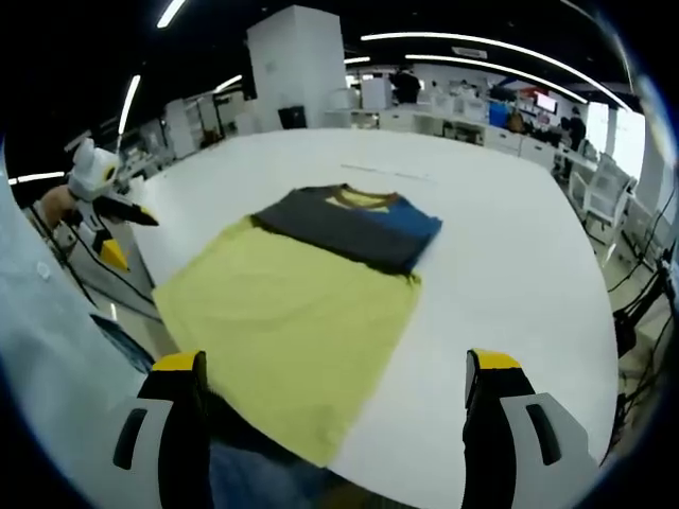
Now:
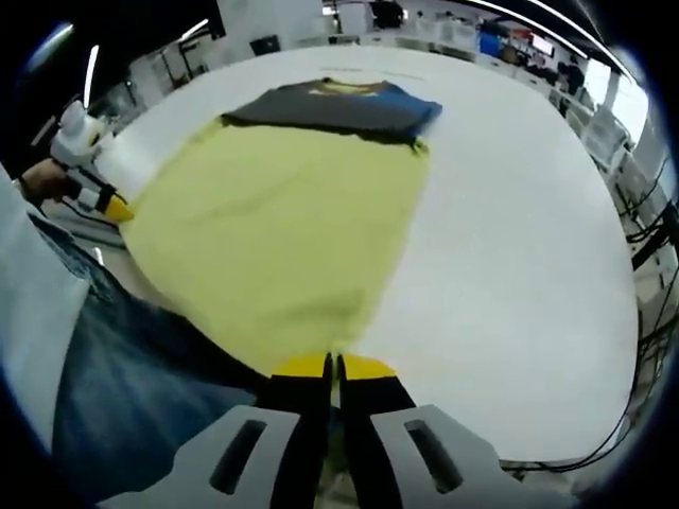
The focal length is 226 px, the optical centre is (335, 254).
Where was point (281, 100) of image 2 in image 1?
[303, 207]
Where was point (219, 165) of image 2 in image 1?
[248, 273]
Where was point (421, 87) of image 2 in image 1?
[428, 192]
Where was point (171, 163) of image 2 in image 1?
[204, 252]
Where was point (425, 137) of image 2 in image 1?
[421, 264]
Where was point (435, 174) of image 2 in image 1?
[421, 305]
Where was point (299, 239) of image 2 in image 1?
[311, 358]
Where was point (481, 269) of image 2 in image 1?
[441, 387]
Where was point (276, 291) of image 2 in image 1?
[292, 393]
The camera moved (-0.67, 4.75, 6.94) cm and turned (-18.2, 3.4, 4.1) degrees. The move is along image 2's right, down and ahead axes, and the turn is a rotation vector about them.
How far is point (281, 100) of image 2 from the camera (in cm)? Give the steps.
In image 1: (303, 207)
Lens distortion: too large to triangulate
Depth ≈ 31.7 cm
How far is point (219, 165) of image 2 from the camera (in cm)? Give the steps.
In image 1: (248, 273)
Lens distortion: too large to triangulate
Depth ≈ 23.5 cm
